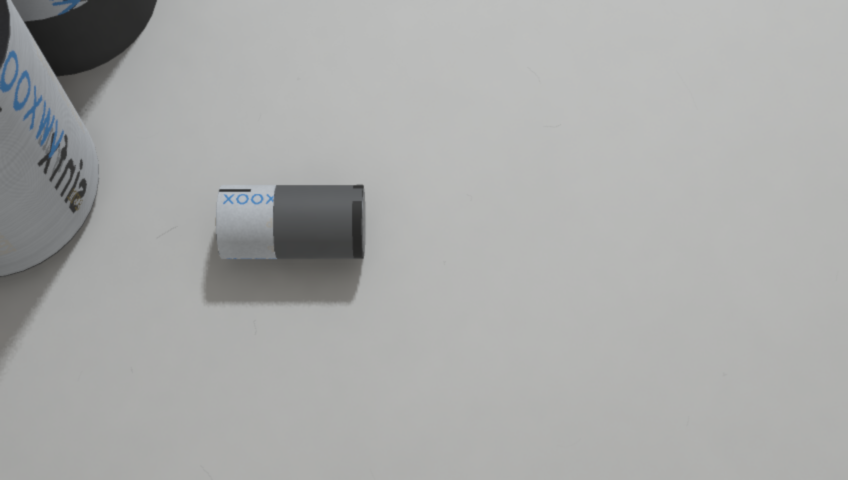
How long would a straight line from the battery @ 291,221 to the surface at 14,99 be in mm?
100mm
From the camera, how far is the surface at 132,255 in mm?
420mm
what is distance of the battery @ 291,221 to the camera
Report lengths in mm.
399mm
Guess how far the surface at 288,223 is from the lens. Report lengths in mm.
399mm
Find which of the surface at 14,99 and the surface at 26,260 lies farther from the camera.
The surface at 26,260
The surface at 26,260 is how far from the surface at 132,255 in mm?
36mm
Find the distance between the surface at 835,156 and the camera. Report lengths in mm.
437mm
